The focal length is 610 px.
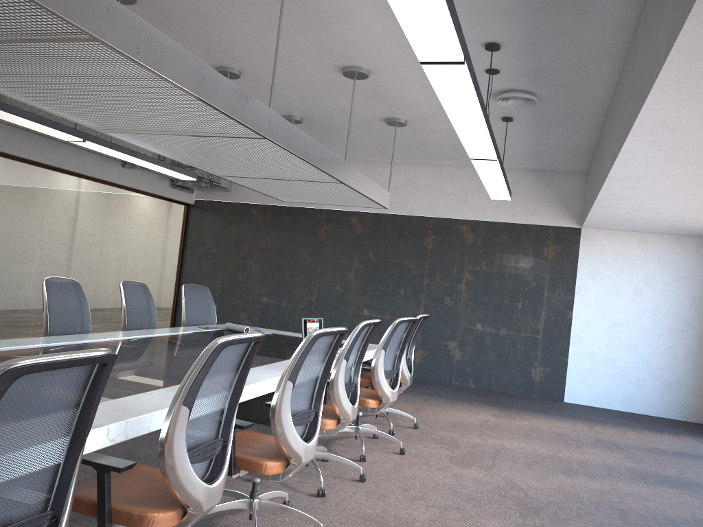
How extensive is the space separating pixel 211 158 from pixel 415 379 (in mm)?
5441

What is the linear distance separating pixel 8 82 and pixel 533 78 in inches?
160

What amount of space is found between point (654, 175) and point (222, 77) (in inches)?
141

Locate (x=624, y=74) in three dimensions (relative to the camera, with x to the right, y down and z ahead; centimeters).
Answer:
(208, -144, 464)

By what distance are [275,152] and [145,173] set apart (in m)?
5.58

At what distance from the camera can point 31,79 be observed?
3334 millimetres

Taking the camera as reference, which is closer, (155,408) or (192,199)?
(155,408)

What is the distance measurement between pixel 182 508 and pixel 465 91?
7.76 feet

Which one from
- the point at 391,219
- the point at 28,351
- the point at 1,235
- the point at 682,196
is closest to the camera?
the point at 28,351

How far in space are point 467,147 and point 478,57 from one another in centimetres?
111

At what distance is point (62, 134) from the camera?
5.60 metres

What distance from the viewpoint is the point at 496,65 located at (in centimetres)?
514

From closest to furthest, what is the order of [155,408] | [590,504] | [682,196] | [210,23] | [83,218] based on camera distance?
[155,408]
[590,504]
[210,23]
[682,196]
[83,218]

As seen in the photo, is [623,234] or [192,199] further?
[192,199]

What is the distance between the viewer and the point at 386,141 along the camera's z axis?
830cm

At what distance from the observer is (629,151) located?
14.2 feet

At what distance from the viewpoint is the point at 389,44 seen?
4954 millimetres

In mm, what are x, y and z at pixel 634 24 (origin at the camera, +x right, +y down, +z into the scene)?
(1920, -1622, 4127)

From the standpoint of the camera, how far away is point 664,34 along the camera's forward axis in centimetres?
282

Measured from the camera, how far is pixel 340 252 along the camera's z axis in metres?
9.98

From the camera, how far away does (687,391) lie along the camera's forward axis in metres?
8.34

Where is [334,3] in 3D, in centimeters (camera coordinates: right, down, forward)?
(-12, -184, 432)

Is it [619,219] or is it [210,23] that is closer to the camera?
[210,23]
